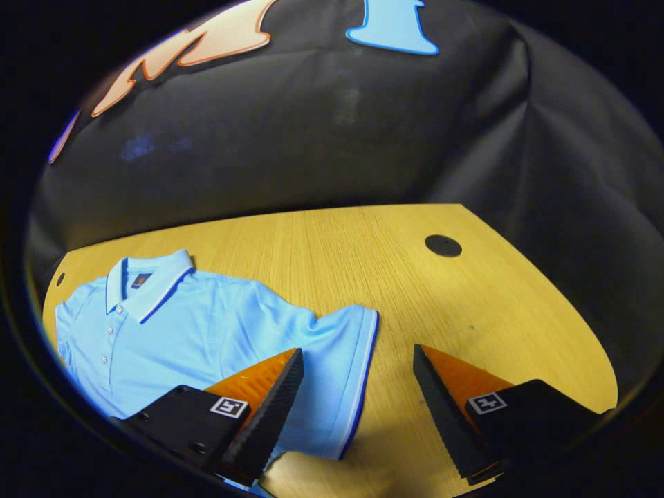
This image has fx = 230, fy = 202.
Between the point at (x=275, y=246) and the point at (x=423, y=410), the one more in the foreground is the point at (x=423, y=410).
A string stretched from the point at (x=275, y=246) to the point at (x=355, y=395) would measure 212 mm.
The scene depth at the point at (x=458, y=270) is 232 mm.
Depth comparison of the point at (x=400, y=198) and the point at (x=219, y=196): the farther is the point at (x=400, y=198).
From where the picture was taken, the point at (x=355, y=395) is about 122 mm away.
